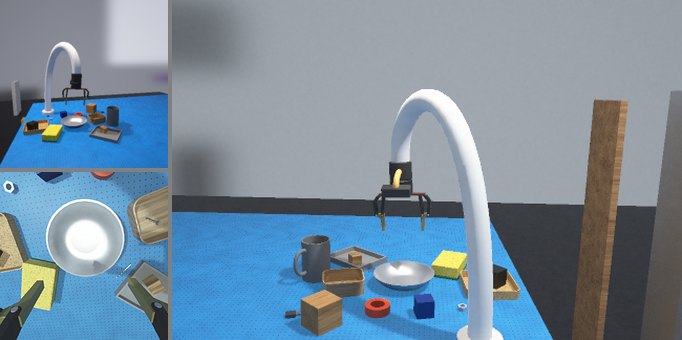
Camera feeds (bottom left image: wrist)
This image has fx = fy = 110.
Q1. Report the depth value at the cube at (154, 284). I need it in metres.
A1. The depth is 0.231 m.

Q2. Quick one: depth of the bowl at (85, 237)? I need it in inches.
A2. The depth is 9.3 in.

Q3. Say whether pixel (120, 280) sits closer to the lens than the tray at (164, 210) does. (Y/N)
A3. N.

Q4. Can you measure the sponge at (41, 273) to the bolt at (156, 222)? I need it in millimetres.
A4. I get 267 mm.

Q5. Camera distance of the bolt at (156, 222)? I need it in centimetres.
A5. About 20.9 cm from the camera.

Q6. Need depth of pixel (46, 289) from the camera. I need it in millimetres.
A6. 251 mm, roughly.

